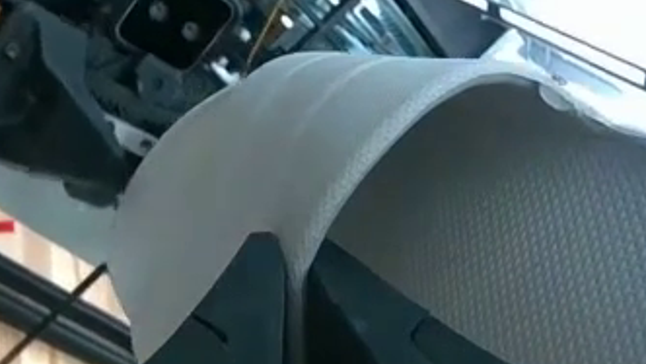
1. Tell me the distance from the viewpoint to the spot at pixel (176,102). Report lengths in centimetres. Leave out the unit.
26.8
2. Tell me the distance from the camera to the spot at pixel (242,252). Report lengths in centimetres. Leave out the unit.
9.8
3. The spot at pixel (271,189) vs the spot at pixel (199,145), which is nearer the lens?
spot at pixel (271,189)
4. Now find how far the spot at pixel (287,121) is from the spot at pixel (271,189). Report lengths in centimetres. Leave out the unit.
1.6
5. Give the depth of the spot at pixel (59,51) relative to the camera. Report lengths in centimetres. Leave out the unit.
20.9
6. Say the depth of the spot at pixel (287,121). Report lengths in centimetres. Leave out the unit.
12.1
7. What's the distance from my viewpoint to the spot at pixel (253,220), in centimetres? Leave out the unit.
11.3
